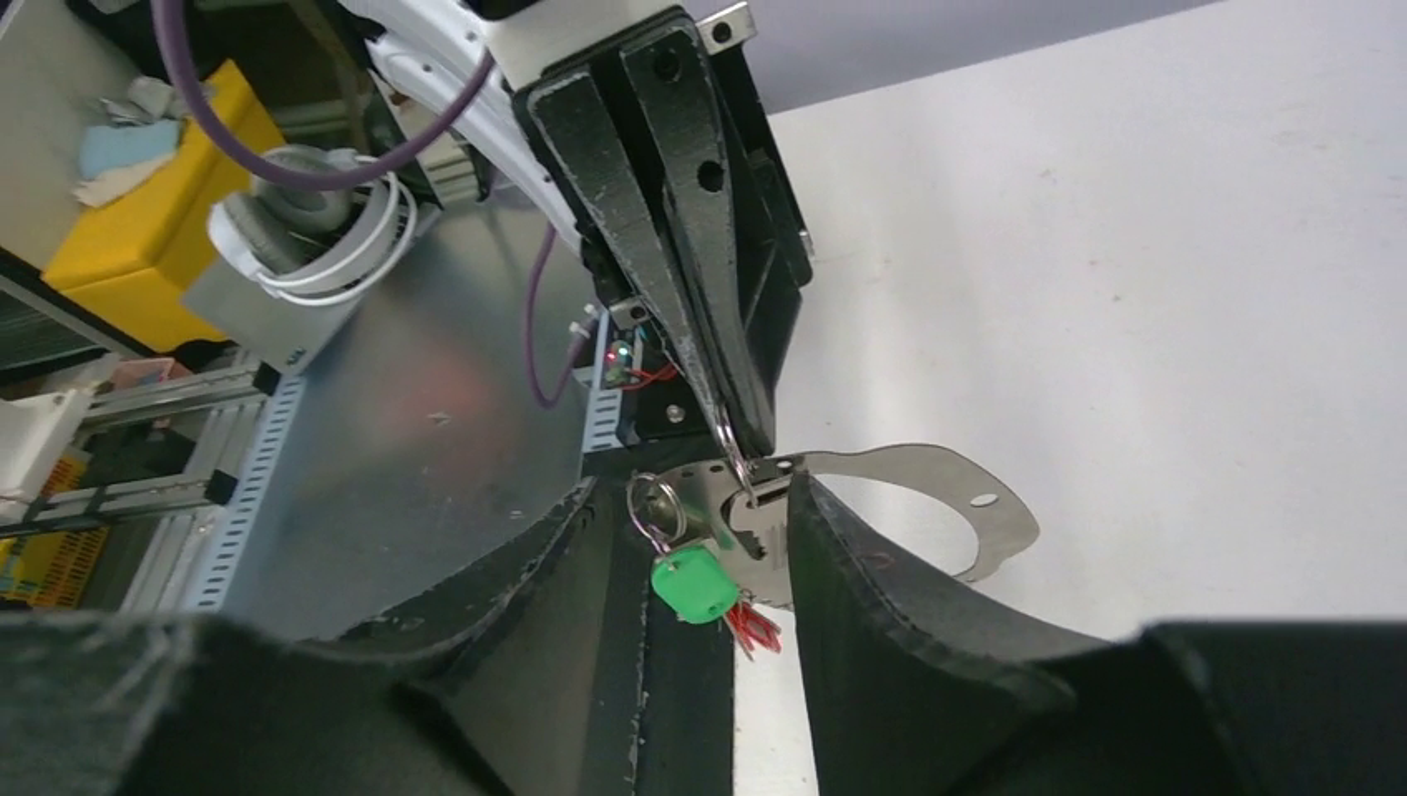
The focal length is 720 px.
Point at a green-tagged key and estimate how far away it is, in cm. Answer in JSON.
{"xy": [691, 581], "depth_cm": 22.9}
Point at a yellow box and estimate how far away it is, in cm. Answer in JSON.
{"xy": [133, 256], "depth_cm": 195.5}
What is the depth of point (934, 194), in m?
0.592
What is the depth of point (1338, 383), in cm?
41.8
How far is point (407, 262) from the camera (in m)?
0.784
